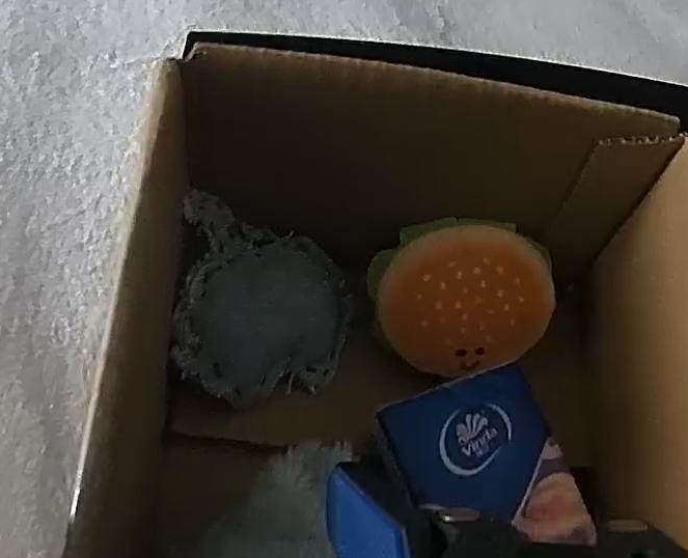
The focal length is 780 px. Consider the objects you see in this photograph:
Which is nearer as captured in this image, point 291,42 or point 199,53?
point 199,53

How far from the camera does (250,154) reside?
20.7 centimetres

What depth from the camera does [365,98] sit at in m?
0.19

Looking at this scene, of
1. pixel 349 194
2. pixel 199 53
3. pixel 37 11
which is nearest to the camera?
pixel 199 53

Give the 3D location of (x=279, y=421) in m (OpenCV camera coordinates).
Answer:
(-0.018, 0.042, 0.223)

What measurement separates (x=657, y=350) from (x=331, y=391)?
0.318ft

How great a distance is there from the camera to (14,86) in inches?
12.00

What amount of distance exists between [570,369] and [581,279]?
1.19 inches

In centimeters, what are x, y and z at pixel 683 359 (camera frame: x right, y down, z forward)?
(8.9, 2.0, 18.5)

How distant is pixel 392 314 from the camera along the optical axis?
221mm

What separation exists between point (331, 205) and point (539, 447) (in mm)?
91

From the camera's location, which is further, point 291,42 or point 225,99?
point 291,42

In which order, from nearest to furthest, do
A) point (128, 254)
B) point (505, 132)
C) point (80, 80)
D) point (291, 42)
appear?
1. point (128, 254)
2. point (505, 132)
3. point (291, 42)
4. point (80, 80)

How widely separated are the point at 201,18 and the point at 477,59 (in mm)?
134

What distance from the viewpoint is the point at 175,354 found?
203 mm

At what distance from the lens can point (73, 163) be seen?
285 millimetres

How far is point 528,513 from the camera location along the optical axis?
197 mm

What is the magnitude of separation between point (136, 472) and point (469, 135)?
0.12 metres

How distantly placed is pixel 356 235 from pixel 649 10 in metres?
0.26

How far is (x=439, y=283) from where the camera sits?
8.56 inches

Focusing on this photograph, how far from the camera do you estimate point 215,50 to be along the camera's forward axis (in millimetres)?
180

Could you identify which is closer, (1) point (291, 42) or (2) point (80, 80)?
(1) point (291, 42)

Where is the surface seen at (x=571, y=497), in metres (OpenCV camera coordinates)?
(0.065, 0.058, 0.201)
